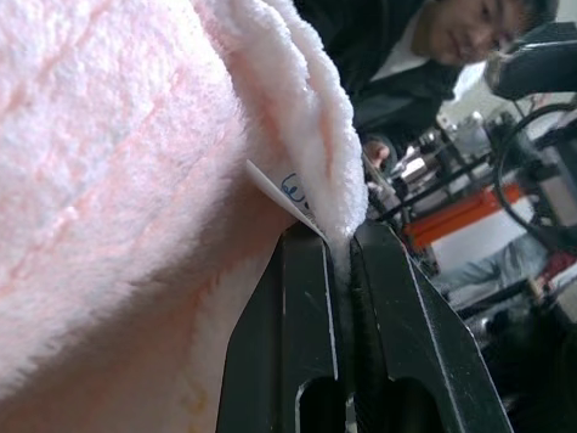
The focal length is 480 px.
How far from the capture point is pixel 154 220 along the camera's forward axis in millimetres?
78

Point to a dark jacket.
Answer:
(407, 16)

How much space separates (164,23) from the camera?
71 mm

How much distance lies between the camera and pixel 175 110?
73 millimetres

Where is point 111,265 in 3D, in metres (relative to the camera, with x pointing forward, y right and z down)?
(0.078, -0.029, 0.008)

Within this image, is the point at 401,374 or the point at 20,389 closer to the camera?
the point at 401,374

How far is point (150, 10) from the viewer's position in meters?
0.07

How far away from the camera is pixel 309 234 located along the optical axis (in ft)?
0.27

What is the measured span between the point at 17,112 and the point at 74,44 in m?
0.01

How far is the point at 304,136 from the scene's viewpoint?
8.8cm

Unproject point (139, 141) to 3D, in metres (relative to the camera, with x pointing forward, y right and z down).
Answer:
(0.069, -0.022, -0.011)

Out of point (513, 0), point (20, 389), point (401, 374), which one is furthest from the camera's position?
point (513, 0)

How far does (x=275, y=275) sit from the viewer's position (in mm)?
76

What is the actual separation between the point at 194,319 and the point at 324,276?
0.100 ft

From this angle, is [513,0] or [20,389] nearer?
[20,389]

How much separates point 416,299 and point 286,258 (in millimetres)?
21

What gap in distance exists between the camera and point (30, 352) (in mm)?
79

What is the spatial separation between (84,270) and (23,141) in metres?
0.02
